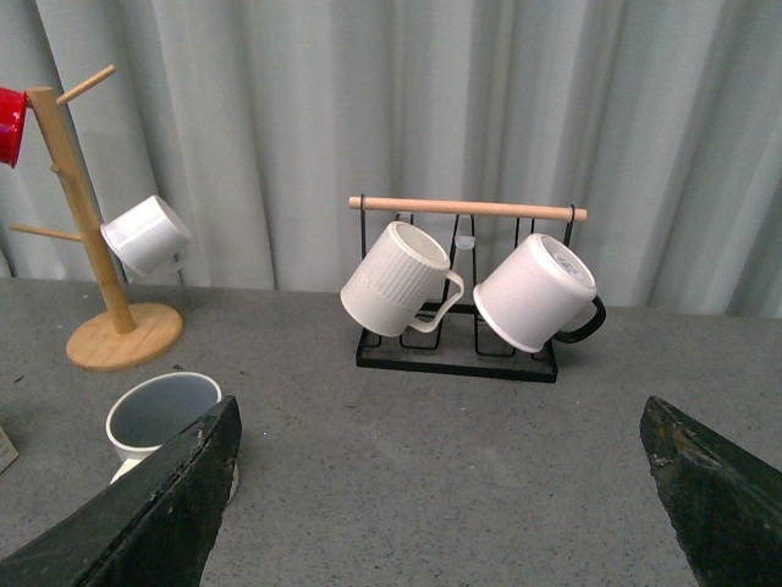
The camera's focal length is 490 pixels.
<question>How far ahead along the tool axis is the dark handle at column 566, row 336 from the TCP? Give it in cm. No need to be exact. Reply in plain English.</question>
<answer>Looking down the gripper's axis, the fingertips are behind the dark handle at column 566, row 336 by 35cm.</answer>
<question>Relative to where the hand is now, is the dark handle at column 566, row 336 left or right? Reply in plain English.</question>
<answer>Compared with the jaws, the dark handle at column 566, row 336 is off to the right.</answer>
